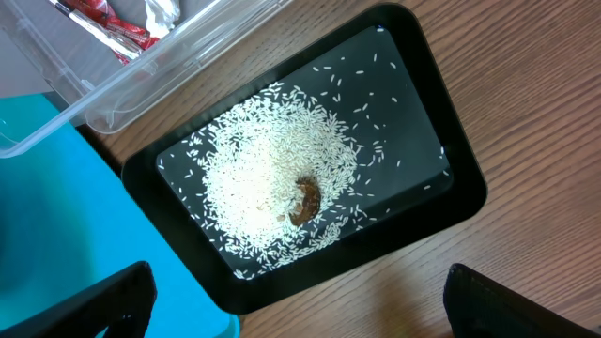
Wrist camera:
**Question:** is the rice-strewn black tray seen at (424, 192) on the gripper's right side
True or false?
**Answer:** True.

**Question:** In gripper-forward terms, how far away is the rice-strewn black tray seen at (424, 192) from the tips? In m, please.
**Answer:** 0.186

